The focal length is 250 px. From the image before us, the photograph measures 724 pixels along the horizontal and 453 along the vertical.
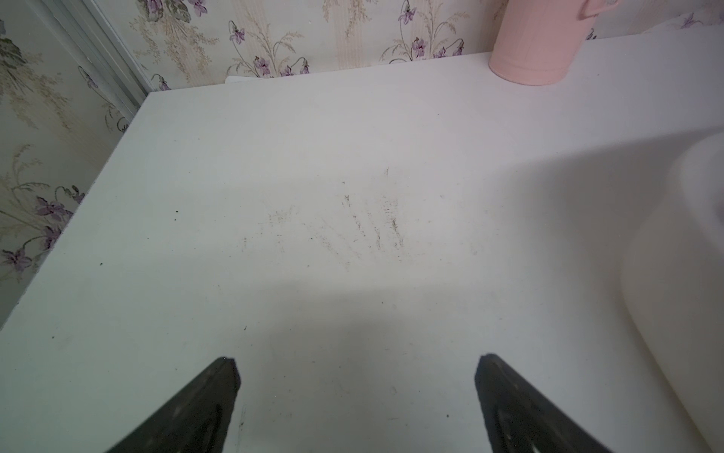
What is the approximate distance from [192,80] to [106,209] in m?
0.236

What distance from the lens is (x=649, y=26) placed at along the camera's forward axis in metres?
0.371

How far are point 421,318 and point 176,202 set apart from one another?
23.7 cm

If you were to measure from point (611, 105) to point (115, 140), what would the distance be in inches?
23.65

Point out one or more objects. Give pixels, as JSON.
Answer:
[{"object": "box wall", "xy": [673, 294]}]

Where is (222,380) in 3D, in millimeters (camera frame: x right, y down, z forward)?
(-46, 50, 85)

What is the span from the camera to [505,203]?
212 millimetres

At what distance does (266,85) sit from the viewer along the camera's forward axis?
0.359 meters

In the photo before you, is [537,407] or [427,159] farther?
[427,159]

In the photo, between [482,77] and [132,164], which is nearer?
[132,164]

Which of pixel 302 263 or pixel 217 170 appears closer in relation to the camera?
pixel 302 263

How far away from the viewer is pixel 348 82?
350 mm

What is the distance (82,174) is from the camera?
30.4 centimetres

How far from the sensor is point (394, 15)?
0.345 metres

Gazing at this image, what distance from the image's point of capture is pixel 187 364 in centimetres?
16.0

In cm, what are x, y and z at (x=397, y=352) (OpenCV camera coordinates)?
(2.4, 7.4, 15.5)

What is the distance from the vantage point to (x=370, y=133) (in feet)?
0.907

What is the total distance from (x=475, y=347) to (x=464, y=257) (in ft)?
0.191
